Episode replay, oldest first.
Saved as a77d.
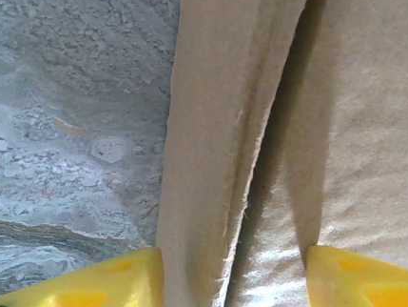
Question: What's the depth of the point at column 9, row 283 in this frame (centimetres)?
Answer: 14.0

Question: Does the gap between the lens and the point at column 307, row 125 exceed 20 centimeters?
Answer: no

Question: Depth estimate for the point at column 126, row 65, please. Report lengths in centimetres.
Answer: 10.3

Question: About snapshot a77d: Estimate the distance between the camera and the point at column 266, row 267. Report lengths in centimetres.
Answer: 10.0

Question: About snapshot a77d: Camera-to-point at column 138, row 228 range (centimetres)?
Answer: 14.2

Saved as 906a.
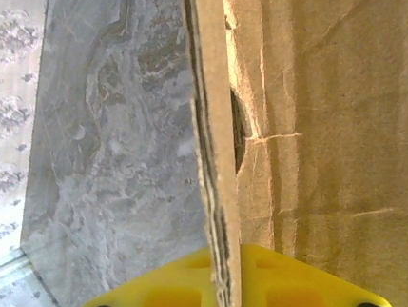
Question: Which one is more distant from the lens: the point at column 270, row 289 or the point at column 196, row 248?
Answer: point at column 196, row 248

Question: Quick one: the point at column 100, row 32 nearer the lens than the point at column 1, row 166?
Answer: yes

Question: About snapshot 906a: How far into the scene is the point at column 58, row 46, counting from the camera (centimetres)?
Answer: 43.8

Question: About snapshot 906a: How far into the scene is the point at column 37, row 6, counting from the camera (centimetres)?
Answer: 42.6

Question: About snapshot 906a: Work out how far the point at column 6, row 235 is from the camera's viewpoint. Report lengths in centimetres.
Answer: 64.7

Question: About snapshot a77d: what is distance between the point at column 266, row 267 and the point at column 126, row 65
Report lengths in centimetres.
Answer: 6.6

